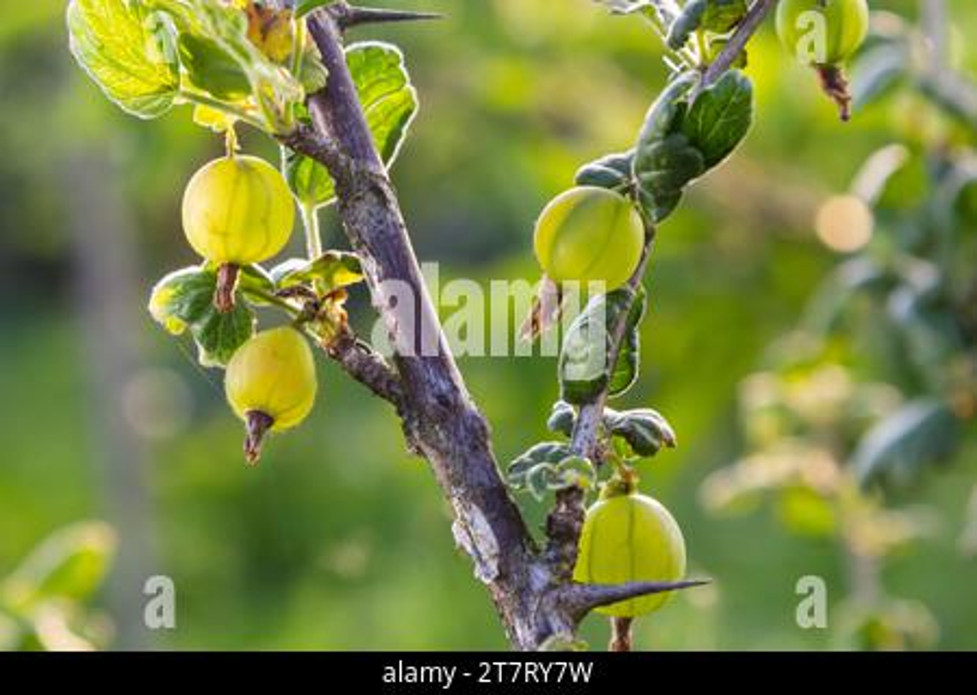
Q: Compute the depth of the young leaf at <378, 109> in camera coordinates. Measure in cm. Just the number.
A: 38.4
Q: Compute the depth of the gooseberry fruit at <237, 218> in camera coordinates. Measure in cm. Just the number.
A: 34.6
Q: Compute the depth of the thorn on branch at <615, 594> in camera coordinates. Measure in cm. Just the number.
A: 33.0
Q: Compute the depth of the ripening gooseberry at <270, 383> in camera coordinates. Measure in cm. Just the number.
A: 34.6
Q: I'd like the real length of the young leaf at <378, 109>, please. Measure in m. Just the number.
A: 0.026
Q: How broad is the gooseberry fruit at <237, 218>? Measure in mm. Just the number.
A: 15
